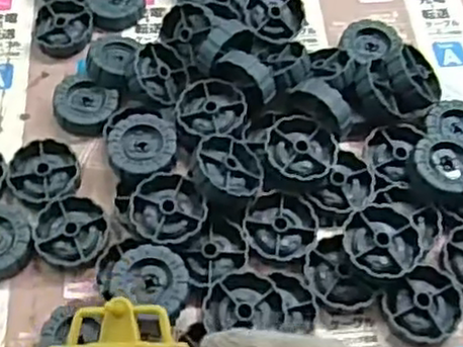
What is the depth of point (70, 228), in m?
0.367
